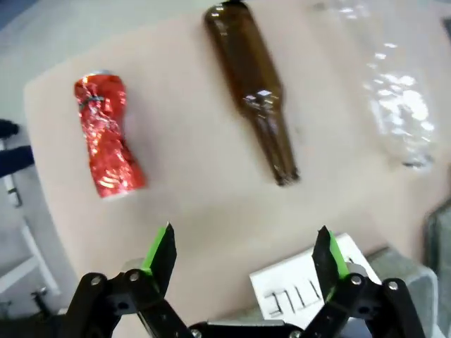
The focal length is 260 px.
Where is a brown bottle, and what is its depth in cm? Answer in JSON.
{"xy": [256, 92], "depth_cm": 22.9}
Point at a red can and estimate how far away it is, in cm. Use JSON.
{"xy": [106, 138], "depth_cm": 23.0}
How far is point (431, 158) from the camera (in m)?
0.29
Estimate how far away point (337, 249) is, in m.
0.11
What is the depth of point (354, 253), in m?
0.26
